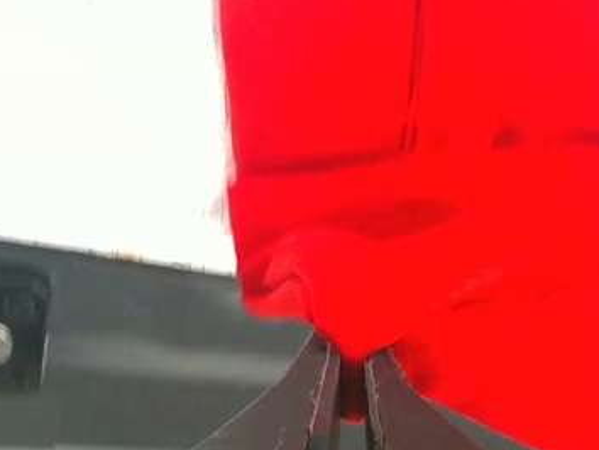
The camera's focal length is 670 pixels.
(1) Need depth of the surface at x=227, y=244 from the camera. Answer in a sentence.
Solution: From the viewpoint of this photo, the surface at x=227, y=244 is 29.8 cm away.
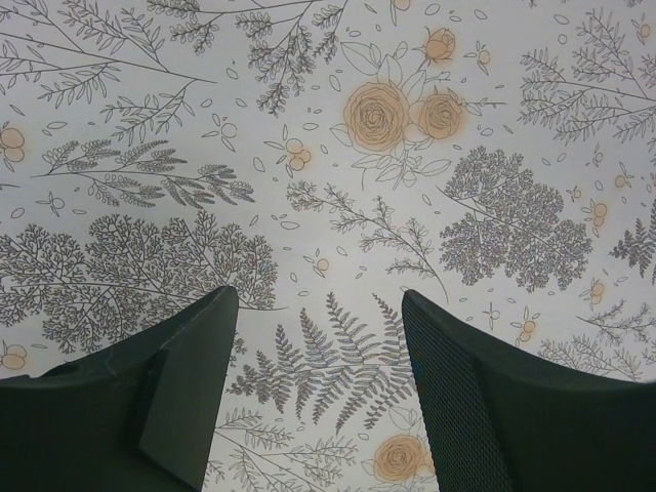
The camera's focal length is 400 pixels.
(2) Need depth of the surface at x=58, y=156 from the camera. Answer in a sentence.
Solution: From the viewpoint of this photo, the surface at x=58, y=156 is 20.4 cm away.
